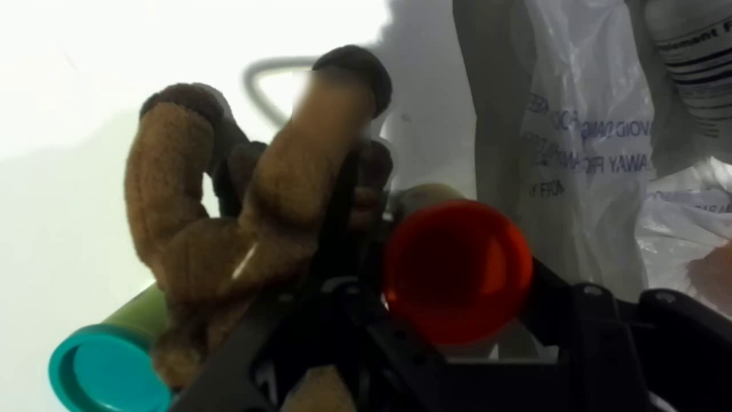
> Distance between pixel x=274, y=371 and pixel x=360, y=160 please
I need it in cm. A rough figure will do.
Approx. 9 centimetres.
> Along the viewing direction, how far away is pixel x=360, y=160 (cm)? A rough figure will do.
Approx. 16 centimetres.
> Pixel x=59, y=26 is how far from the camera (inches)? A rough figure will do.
Approx. 7 inches.
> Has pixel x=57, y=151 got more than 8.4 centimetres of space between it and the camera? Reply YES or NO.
YES.
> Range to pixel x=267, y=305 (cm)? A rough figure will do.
Approx. 11 centimetres.
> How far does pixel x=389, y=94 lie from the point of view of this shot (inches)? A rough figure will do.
Approx. 7 inches.
